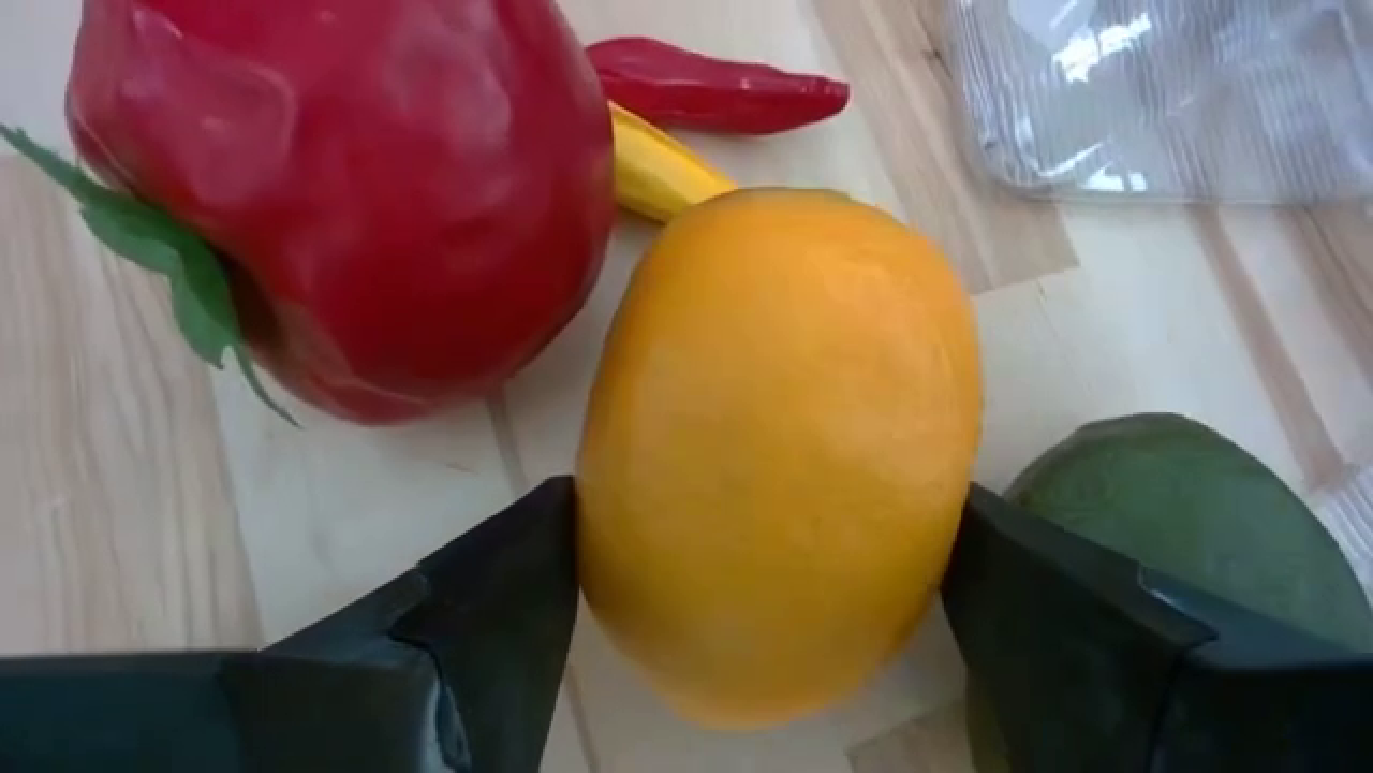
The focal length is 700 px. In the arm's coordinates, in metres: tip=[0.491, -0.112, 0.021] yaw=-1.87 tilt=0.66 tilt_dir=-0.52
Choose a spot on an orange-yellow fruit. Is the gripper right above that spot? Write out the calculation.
Orange-yellow fruit: at (775, 449)
Where the gripper would land: (757, 515)
Gap right in the picture ≈ -0.005 m (measured parallel to the ground, though from here the point appears right of the landing spot)
Gap up in the picture ≈ 0.004 m
Picture right, in the arm's axes = (cos(yaw), sin(yaw)) = (cos(-1.87), sin(-1.87)) = (-0.295, -0.956)
Picture up, in the arm's axes = (-sin(yaw), cos(yaw)) = (0.956, -0.295)
Move = gap right × picture right + gap up × picture up = -0.005 × (-0.295, -0.956) + 0.004 × (0.956, -0.295) = (0.005, 0.004) m
Goal = tip + move = (0.491, -0.112) + (0.005, 0.004) = (0.496, -0.108) m
Distance to move = √(0.005² + 0.004²) = 0.006 m
Lined up (within 0.02 m)? 0.006 < 0.02, so yes
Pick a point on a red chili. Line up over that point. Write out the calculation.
Red chili: at (719, 86)
Where the gripper would land: (757, 515)
Gap right in the picture ≈ -0.003 m
Gap up in the picture ≈ 0.086 m
Picture right, in the arm's axes = (cos(yaw), sin(yaw)) = (cos(-1.87), sin(-1.87)) = (-0.295, -0.956)
Picture up, in the arm's axes = (-sin(yaw), cos(yaw)) = (0.956, -0.295)
Move = gap right × picture right + gap up × picture up = -0.003 × (-0.295, -0.956) + 0.086 × (0.956, -0.295) = (0.083, -0.023) m
Goal = tip + move = (0.491, -0.112) + (0.083, -0.023) = (0.574, -0.135) m
Distance to move = √(0.083² + (-0.023)²) = 0.086 m
Lined up before moving (within 0.02 m)? 0.086 ≥ 0.02, so no
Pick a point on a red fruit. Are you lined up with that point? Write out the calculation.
Red fruit: at (342, 194)
Where the gripper would land: (757, 515)
Gap right in the picture ≈ -0.055 m
Gap up in the picture ≈ 0.028 m
Picture right, in the arm's axes = (cos(yaw), sin(yaw)) = (cos(-1.87), sin(-1.87)) = (-0.295, -0.956)
Picture up, in the arm's axes = (-sin(yaw), cos(yaw)) = (0.956, -0.295)
Move = gap right × picture right + gap up × picture up = -0.055 × (-0.295, -0.956) + 0.028 × (0.956, -0.295) = (0.043, 0.044) m
Goal = tip + move = (0.491, -0.112) + (0.043, 0.044) = (0.534, -0.068) m
Distance to move = √(0.043² + 0.044²) = 0.062 m
Lined up (within 0.02 m)? 0.062 ≥ 0.02, so no
